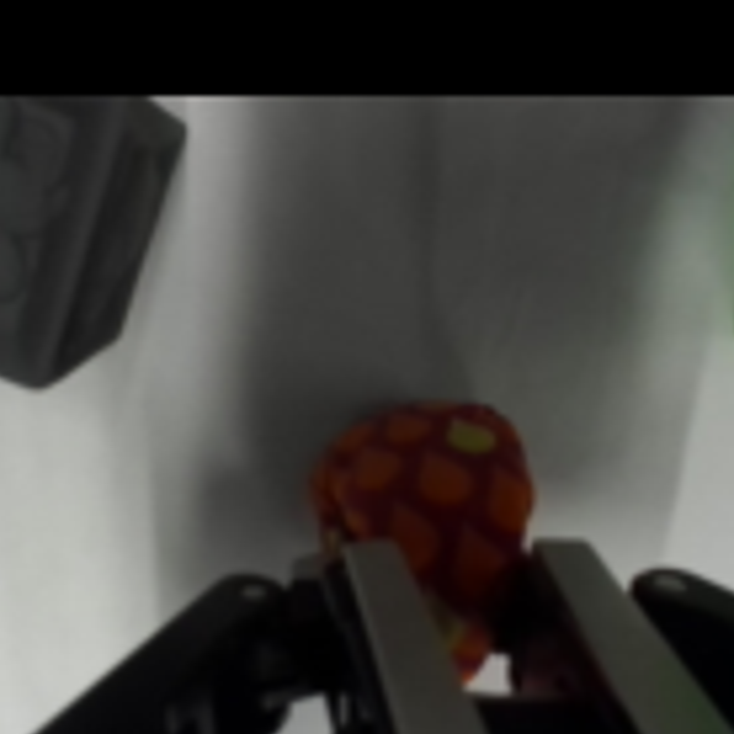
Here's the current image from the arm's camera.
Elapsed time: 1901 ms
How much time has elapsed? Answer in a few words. 1901 ms
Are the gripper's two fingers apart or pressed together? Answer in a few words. apart, with a gap between
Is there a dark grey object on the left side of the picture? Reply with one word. Yes
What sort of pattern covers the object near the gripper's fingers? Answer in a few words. orange scale-like patches on dark red
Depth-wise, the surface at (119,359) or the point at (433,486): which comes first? point at (433,486)
